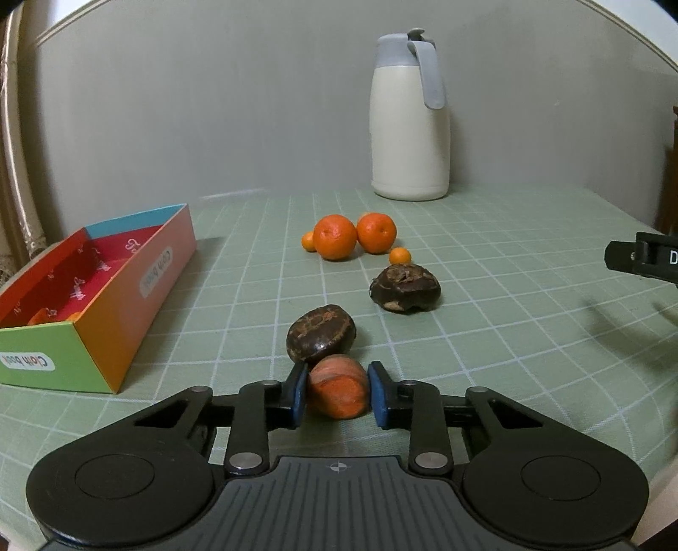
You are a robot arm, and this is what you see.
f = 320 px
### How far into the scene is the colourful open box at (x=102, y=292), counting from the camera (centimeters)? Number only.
16.4

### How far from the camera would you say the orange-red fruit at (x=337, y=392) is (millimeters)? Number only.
136

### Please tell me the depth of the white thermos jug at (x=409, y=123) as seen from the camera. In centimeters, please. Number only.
40.5

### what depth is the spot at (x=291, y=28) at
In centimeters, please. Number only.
41.9

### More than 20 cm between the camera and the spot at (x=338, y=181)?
Yes

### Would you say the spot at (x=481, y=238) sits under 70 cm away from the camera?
Yes

